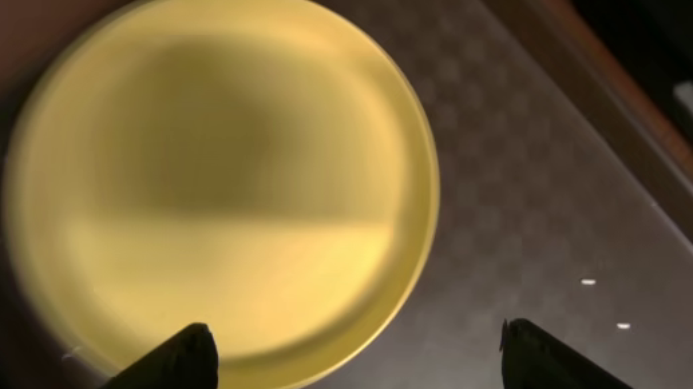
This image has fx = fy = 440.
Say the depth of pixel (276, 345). 201 millimetres
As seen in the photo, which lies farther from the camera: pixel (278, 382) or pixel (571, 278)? Pixel (571, 278)
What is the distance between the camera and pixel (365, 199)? 212 millimetres
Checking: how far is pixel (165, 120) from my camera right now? 212 millimetres
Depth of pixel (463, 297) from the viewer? 214 millimetres
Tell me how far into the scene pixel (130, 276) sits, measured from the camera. 202 millimetres
